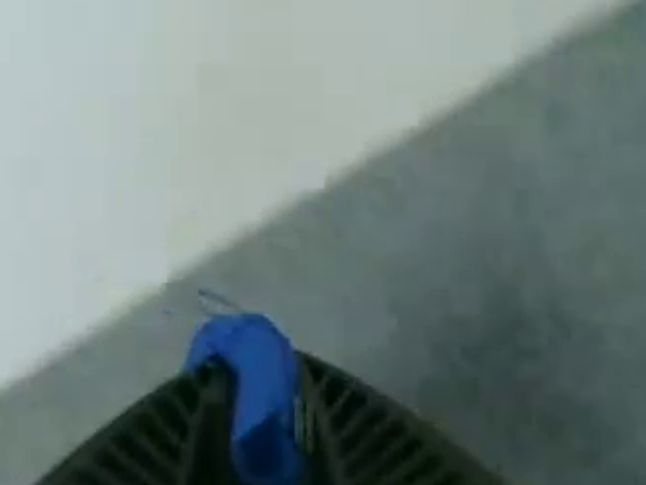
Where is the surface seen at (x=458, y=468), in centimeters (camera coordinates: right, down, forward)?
(1.5, 2.6, 10.2)

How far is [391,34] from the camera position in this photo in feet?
1.552

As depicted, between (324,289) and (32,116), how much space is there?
170 millimetres

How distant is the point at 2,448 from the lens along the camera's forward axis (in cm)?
45.5

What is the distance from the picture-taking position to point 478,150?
1.656ft

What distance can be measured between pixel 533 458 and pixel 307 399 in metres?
0.288

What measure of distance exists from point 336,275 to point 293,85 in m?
0.103

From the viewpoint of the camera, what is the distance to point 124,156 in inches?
16.94

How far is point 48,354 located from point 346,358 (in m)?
0.166

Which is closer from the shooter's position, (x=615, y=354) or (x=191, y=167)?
(x=615, y=354)

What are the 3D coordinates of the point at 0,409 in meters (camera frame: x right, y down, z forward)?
(-0.170, 0.088, 0.471)

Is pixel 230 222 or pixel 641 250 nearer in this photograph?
pixel 641 250

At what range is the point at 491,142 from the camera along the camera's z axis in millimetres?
505

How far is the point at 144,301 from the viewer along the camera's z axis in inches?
19.34

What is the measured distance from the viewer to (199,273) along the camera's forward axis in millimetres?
495

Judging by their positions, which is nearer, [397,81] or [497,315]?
[497,315]

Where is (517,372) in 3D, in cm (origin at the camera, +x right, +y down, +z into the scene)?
(9.0, 6.0, 41.0)

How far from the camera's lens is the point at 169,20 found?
1.312 feet

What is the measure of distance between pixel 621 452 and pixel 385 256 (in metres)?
0.156

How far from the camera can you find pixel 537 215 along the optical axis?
0.465 m

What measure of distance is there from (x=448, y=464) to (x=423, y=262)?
0.363m

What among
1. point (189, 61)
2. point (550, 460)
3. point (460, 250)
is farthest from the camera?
point (460, 250)

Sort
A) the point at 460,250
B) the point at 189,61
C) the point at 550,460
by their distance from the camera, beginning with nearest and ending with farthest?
the point at 550,460
the point at 189,61
the point at 460,250
